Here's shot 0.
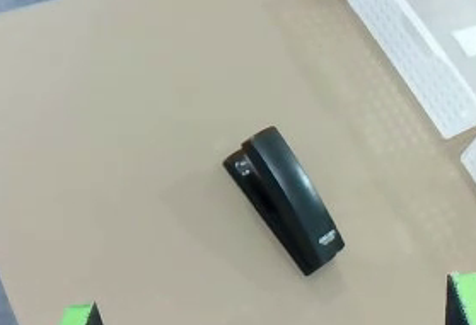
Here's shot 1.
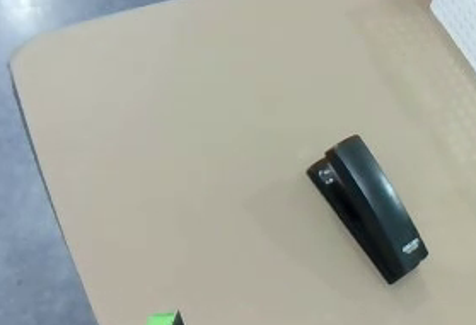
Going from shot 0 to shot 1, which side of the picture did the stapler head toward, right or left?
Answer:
right
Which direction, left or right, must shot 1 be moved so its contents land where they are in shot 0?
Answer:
left
